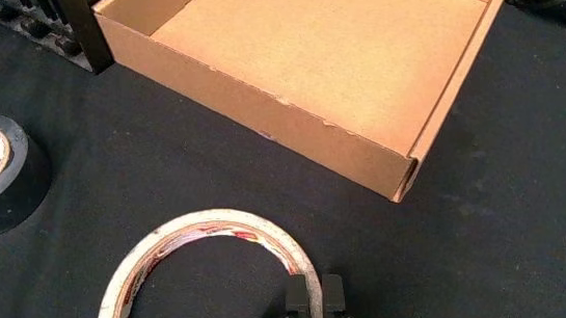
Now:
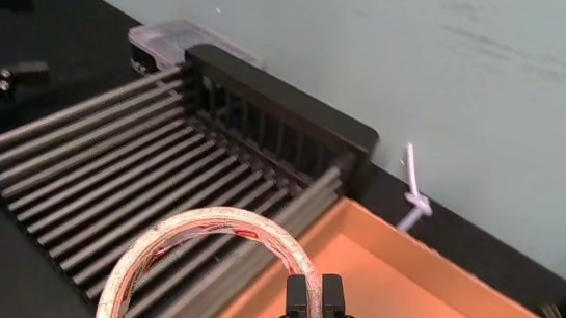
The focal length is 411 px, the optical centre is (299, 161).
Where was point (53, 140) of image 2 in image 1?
out of view
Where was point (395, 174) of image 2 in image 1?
out of view
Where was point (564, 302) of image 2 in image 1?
out of view
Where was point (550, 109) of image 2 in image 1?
out of view
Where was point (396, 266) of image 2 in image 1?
out of view
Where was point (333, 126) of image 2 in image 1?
out of view
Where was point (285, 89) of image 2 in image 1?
out of view
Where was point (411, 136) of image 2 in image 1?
out of view
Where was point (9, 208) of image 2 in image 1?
out of view
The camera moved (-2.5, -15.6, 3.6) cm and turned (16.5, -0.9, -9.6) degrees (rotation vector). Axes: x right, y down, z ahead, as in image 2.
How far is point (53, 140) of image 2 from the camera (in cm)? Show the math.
Match in image 1: out of view, so can't triangulate
Estimated depth ≈ 33.0 cm
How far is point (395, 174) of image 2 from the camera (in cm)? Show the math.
Match in image 1: out of view, so can't triangulate
Estimated depth ≈ 44.1 cm
